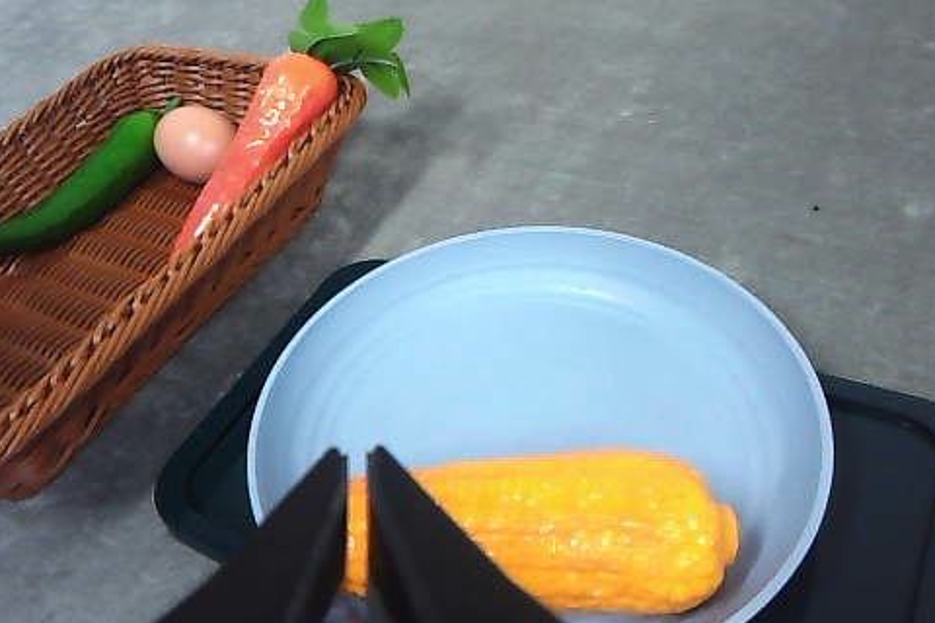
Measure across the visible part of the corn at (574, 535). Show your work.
Actual span ≈ 4.5 cm
Edge pixels: (574, 450), (574, 608)
Apparent span = 608 - 450 = 158 px
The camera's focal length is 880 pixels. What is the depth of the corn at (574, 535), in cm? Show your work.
Depth = focal length × actual span / apparent span = 880 × 4.5 / 158 = 25.1 cm
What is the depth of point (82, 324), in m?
0.435
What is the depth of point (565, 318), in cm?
36.6
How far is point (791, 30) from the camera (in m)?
0.524
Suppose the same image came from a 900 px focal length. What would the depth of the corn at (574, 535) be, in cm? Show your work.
Depth = focal length × actual span / apparent span = 900 × 4.5 / 158 = 25.6 cm
